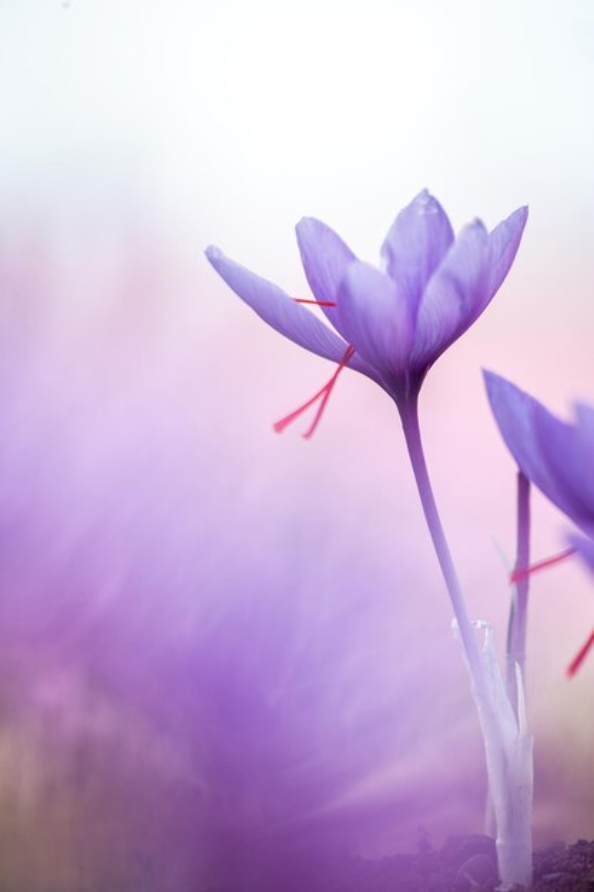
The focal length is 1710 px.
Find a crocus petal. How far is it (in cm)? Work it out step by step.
Pixel: (530, 438)
Opposite edges: (492, 372), (574, 517)
Span in pixels = √((574 − 492)² + (517 − 372)²) = 167 px
Physical span ≈ 2.7 cm
Depth = focal length × physical span ÷ span in pixels = 1710 × 2.7 ÷ 167 = 27.6 cm
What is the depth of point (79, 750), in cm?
37.4
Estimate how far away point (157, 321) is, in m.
0.395
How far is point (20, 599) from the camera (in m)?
0.382
